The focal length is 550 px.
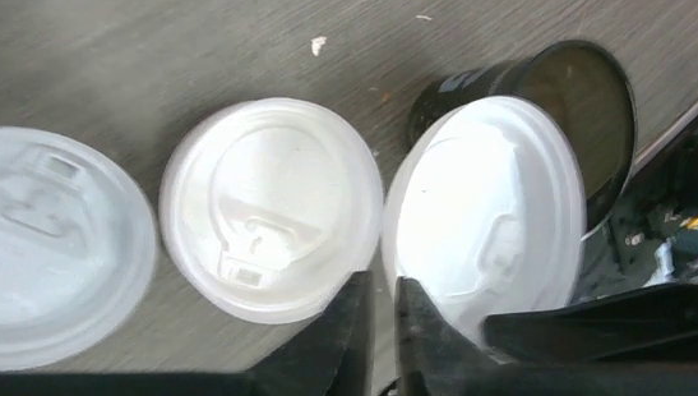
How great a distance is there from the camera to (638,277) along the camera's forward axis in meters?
0.434

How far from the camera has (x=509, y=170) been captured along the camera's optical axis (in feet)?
0.629

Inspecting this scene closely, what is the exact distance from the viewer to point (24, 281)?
22.0 cm

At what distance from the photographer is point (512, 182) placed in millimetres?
193

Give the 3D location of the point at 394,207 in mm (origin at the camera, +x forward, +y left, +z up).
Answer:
(170, -15, -3)

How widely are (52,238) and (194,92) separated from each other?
0.265ft

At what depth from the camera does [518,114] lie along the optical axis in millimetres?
181

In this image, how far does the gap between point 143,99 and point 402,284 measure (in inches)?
6.03

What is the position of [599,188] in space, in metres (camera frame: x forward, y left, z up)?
(0.267, -0.125, 0.005)

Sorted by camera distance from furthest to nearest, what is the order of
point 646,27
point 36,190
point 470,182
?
point 646,27 → point 36,190 → point 470,182

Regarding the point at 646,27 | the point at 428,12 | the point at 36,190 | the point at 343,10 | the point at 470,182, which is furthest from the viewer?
the point at 646,27

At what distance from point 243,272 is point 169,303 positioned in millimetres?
53

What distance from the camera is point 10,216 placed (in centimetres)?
21.3

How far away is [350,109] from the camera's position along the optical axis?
0.926ft

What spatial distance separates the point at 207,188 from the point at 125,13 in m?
0.077

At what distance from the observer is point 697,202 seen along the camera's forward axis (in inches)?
16.27

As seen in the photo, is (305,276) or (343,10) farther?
(343,10)

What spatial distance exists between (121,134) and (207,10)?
0.207 ft

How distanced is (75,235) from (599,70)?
233mm

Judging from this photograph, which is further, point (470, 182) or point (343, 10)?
point (343, 10)

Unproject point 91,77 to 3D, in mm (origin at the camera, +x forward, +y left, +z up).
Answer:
(223, 100, 47)

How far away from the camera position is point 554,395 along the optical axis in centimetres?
3.2

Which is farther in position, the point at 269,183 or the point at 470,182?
the point at 269,183
